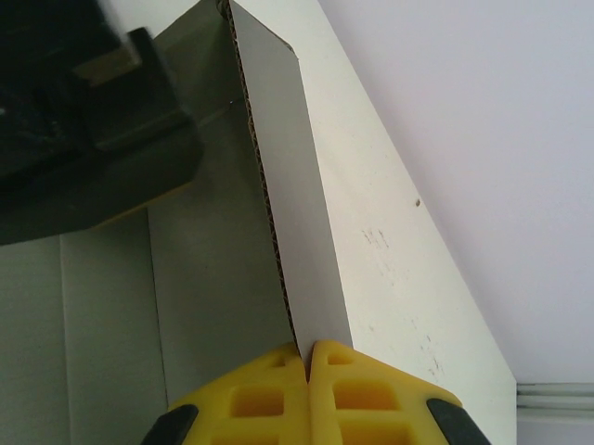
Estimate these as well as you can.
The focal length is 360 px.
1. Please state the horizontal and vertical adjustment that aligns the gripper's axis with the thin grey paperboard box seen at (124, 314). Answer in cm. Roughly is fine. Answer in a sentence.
In the gripper's frame, pointing the fingers straight at the thin grey paperboard box seen at (124, 314) calls for a shift of 8 centimetres to the left and 3 centimetres down.
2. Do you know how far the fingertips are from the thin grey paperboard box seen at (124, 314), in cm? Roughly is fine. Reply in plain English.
Straight-line range from the fingertips to the thin grey paperboard box seen at (124, 314): 10 centimetres.
